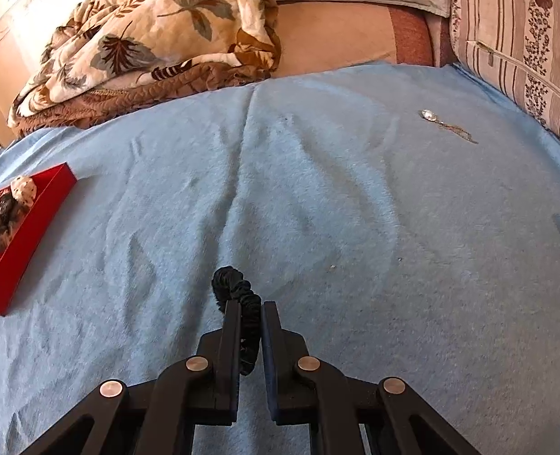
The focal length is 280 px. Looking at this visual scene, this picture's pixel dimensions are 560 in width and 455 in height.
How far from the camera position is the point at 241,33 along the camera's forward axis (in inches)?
16.79

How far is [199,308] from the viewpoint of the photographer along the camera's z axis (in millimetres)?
171

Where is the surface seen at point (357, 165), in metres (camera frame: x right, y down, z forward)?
(0.074, -0.058, 0.250)

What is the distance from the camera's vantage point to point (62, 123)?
1.599 ft

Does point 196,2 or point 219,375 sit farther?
point 196,2

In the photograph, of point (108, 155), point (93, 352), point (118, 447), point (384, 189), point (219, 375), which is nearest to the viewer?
point (118, 447)

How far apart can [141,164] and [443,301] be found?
1.157 feet

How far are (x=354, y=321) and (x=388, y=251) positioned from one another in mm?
57

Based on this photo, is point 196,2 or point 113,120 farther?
point 113,120

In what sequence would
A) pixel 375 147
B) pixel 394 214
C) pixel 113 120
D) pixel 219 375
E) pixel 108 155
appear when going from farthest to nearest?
pixel 113 120 > pixel 108 155 > pixel 375 147 > pixel 394 214 > pixel 219 375

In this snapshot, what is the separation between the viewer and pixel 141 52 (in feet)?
1.31

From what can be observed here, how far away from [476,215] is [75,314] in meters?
0.34

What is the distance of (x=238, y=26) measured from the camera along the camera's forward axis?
0.42m

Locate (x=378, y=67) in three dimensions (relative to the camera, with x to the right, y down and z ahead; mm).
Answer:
(194, -298, 438)

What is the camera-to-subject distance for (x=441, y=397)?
0.359 feet

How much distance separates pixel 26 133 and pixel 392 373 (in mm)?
1012

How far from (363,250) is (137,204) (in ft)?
0.73

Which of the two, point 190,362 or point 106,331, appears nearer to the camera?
point 190,362

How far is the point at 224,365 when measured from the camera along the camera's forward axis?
0.08m

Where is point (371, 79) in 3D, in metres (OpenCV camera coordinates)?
(0.159, -0.244, 0.398)

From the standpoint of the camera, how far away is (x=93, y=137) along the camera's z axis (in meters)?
0.44

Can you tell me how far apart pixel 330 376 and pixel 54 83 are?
75.2 centimetres

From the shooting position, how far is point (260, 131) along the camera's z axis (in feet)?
1.05
